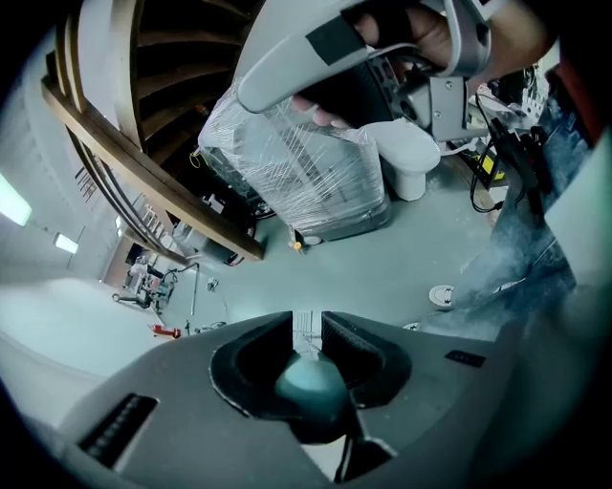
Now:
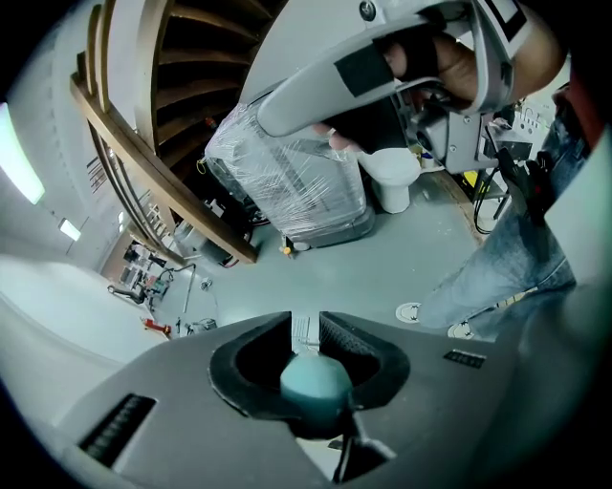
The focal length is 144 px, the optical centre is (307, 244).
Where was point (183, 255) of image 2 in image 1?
[184, 255]
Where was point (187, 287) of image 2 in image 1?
[193, 288]
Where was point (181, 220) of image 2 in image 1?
[178, 220]
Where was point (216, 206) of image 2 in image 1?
[215, 202]
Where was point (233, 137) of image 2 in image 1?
[231, 119]
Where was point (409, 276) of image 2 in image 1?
[430, 269]
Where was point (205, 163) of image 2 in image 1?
[199, 156]
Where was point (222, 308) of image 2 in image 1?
[231, 310]
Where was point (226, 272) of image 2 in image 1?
[232, 271]
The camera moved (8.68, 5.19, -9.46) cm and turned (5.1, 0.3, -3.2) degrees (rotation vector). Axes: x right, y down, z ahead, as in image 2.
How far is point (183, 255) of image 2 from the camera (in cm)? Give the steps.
In image 1: (184, 255)
Lens distortion: too large to triangulate
Estimated depth ≈ 228.5 cm
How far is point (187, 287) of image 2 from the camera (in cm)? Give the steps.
In image 1: (193, 288)
Lens distortion: too large to triangulate
Estimated depth ≈ 189.2 cm
